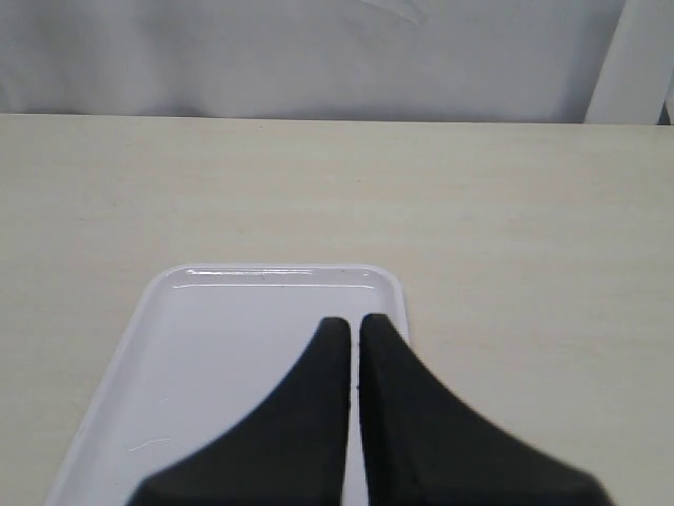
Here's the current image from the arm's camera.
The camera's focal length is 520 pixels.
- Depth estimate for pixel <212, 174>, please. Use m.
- Maybe 0.585 m.
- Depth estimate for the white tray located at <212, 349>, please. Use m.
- Maybe 0.376 m.
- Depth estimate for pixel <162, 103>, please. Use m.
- Maybe 0.699 m.
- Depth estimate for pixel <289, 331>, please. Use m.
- Maybe 0.390 m.
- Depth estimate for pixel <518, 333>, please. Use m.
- Maybe 0.387 m.
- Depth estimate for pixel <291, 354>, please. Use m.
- Maybe 0.371 m.
